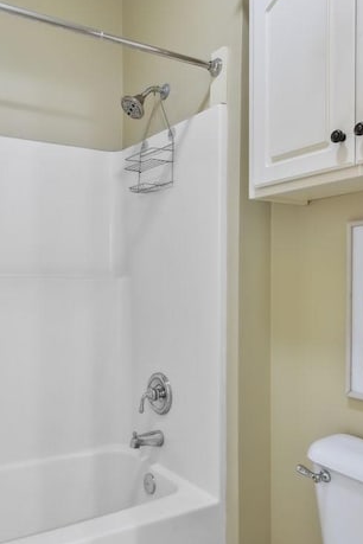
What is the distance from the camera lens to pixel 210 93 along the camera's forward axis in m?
1.93

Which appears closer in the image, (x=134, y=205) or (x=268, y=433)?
(x=268, y=433)

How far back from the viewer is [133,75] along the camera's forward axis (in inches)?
98.3

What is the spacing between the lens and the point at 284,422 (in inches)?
73.2

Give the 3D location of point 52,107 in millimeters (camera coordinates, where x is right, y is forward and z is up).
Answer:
(-605, 2353, 768)

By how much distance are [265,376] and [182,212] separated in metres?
0.68

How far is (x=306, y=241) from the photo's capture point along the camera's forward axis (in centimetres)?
178

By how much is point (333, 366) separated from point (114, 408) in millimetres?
1108

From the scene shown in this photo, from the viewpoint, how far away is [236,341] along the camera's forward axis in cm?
182

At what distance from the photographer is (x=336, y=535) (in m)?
1.44

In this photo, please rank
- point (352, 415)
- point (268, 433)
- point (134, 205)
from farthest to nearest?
point (134, 205), point (268, 433), point (352, 415)

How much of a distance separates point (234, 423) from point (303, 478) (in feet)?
0.93

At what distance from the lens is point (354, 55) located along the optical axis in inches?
53.1

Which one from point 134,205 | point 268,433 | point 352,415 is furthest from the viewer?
point 134,205

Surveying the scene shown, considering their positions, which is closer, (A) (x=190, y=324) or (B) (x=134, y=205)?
(A) (x=190, y=324)

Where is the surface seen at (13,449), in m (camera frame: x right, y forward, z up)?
(-0.71, 2.12, -0.76)

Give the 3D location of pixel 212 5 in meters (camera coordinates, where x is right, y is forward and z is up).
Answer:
(0.11, 1.96, 0.99)

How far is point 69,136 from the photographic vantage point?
2.41 m

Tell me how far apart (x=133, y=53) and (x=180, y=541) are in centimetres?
212

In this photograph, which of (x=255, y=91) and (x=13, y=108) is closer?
(x=255, y=91)

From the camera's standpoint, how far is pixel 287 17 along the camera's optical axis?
5.03 ft

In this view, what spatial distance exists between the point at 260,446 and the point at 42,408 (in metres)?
0.94

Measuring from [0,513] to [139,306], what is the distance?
3.40 feet
